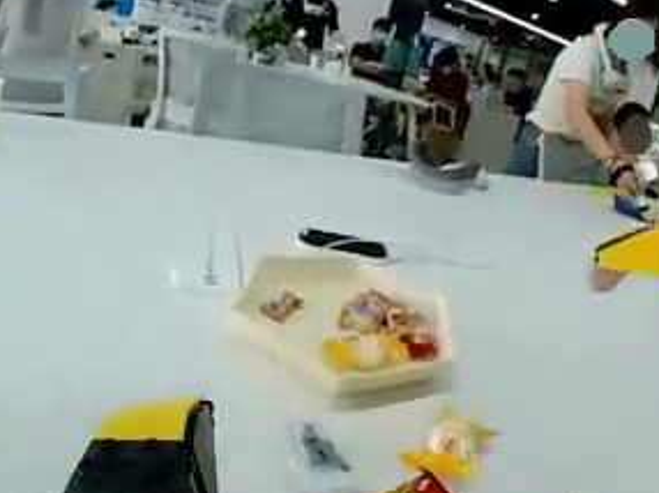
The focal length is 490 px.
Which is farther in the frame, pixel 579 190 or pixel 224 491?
pixel 579 190

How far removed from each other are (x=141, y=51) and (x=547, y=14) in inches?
186.13

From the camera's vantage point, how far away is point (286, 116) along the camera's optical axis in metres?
1.212

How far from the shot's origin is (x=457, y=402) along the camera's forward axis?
40.1cm

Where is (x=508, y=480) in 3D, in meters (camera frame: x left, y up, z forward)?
(-0.118, -0.178, 0.317)

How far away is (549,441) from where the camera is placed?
1.180ft

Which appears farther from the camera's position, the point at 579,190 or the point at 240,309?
the point at 579,190

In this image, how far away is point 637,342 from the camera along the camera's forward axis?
0.541 meters

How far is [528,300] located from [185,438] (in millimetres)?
604

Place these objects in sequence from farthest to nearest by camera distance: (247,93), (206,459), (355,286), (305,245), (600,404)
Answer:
1. (247,93)
2. (305,245)
3. (355,286)
4. (600,404)
5. (206,459)

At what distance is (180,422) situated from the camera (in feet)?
0.329

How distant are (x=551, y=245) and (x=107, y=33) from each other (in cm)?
262.8

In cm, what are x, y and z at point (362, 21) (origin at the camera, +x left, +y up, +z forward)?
(-28.4, 254.2, 518.2)

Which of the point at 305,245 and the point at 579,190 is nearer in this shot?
the point at 305,245

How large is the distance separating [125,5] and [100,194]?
585.8 centimetres

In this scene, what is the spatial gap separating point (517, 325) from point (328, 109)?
0.896 meters

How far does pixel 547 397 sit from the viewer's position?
0.417m

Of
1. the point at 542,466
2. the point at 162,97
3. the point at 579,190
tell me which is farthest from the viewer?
the point at 162,97

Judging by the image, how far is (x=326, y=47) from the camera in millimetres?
4077

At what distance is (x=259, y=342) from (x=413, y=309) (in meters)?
0.183

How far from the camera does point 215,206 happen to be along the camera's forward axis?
70.0 cm

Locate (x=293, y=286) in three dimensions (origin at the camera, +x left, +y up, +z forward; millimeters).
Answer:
(39, -43, 523)

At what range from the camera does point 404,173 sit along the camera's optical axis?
114.0 cm
